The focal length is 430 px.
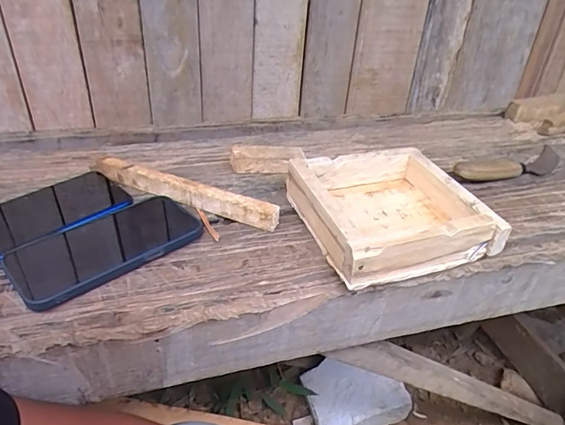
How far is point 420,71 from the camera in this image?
2.386 ft

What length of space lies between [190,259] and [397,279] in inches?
6.84

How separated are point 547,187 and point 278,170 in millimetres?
313

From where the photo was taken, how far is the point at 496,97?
2.601ft

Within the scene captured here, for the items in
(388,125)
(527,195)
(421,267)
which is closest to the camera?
(421,267)

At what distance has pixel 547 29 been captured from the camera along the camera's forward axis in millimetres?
739

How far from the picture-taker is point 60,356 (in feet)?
0.981

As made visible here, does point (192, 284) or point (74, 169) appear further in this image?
point (74, 169)

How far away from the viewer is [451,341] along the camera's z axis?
1075 millimetres

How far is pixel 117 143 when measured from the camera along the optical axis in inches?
21.75

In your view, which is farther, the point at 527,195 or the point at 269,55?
the point at 269,55

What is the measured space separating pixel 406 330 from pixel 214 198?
221 mm

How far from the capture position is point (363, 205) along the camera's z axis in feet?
1.375

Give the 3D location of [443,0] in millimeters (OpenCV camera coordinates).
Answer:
(249, -327, 663)

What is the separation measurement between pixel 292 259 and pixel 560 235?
10.85 inches

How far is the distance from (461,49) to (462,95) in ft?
0.270

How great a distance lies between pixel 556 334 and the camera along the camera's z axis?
1.011m

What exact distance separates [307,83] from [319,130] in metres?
0.117

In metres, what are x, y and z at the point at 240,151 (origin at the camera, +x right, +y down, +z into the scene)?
(-0.047, -0.068, 0.478)

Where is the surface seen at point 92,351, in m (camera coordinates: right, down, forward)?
(-0.136, 0.099, 0.306)

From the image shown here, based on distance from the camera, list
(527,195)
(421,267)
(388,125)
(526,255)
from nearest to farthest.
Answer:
(421,267) → (526,255) → (527,195) → (388,125)

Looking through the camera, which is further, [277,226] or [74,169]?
[74,169]

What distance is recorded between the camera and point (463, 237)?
0.351 meters
